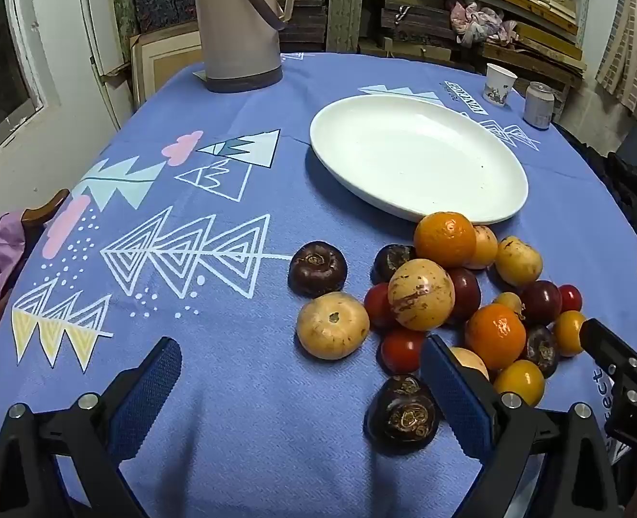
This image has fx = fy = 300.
Comparing point (459,136) and point (358,406), the smaller distance from the camera belongs to point (358,406).
The distance between the lens and point (483,346) is 16cm.
Looking at point (218,242) and point (305,140), the one further back is point (305,140).
